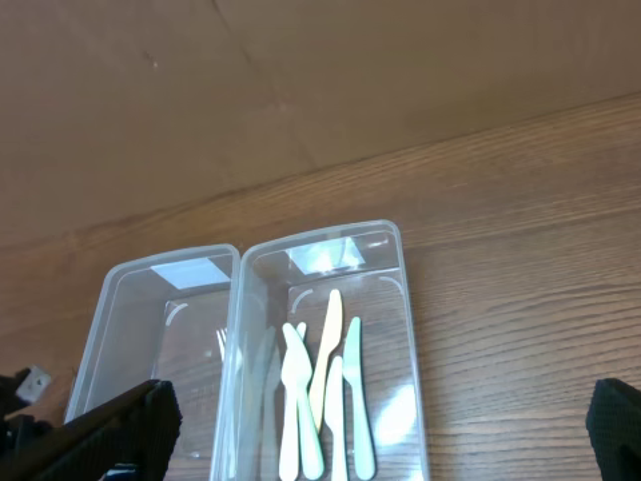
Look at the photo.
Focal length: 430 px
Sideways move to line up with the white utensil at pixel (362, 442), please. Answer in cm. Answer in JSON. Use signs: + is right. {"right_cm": -1.8}
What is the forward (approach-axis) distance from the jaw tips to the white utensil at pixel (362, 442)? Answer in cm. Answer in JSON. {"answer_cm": 25.0}
